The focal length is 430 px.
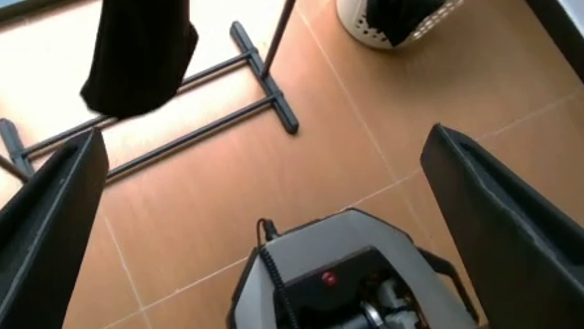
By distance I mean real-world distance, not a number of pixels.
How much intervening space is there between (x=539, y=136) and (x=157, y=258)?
4.344 ft

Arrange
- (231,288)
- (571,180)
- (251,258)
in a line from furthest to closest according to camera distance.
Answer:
(571,180), (231,288), (251,258)

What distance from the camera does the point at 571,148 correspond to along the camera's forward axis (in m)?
1.581

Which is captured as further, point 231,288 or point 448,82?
point 448,82

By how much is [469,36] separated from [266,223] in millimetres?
1104

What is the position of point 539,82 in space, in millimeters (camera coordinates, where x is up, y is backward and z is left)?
(292, -1638, -873)

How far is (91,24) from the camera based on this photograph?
1299mm

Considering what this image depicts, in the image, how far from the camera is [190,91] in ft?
4.309

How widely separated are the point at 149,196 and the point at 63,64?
506 mm

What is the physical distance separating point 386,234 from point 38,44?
3.823 ft

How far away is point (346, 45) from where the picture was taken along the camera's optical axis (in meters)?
1.488

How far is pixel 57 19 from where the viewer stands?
4.200 feet

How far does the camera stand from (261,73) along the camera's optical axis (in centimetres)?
131.8

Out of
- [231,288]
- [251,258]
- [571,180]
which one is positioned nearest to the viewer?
[251,258]

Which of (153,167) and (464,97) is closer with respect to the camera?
(153,167)

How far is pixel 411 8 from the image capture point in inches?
46.79

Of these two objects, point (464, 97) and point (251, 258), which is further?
point (464, 97)

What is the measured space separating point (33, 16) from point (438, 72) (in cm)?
136.3

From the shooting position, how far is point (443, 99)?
1523 millimetres

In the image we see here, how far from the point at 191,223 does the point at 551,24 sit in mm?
1515

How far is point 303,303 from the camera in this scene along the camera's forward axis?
96.6 cm

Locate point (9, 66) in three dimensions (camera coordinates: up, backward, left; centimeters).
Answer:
(30.1, -120.6, 86.6)

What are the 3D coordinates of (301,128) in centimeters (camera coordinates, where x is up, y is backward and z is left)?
(11.2, -136.0, -2.3)
